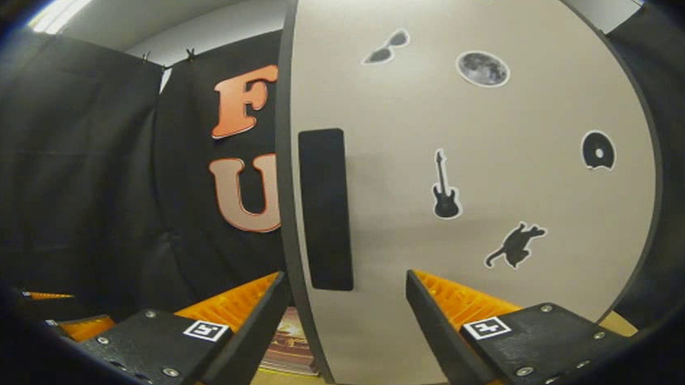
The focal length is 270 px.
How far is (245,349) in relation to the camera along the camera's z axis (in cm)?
7.6

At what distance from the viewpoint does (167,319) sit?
7.3 centimetres

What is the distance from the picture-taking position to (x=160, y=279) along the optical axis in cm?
64.3

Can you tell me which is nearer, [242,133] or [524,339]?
[524,339]

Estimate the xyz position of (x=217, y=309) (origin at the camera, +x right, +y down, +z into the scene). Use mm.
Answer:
(-56, 61, 97)

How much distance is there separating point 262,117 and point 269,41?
0.335m

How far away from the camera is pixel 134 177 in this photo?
24.82 inches

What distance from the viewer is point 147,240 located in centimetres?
63.6

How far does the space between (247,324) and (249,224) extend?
660mm

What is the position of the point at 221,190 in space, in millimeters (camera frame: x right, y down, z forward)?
(-352, -2, 704)

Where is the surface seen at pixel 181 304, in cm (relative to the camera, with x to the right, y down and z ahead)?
(-52.4, 42.9, 66.3)

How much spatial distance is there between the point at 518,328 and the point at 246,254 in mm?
759

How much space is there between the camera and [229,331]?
7.7 centimetres

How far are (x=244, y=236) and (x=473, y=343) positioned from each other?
2.430 ft

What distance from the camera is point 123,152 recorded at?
2.001 ft

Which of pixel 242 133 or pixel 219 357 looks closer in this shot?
pixel 219 357

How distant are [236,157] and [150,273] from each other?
1.732 feet

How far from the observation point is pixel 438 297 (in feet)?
0.380

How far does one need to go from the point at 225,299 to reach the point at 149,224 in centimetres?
75.8

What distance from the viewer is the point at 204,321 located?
0.078 m
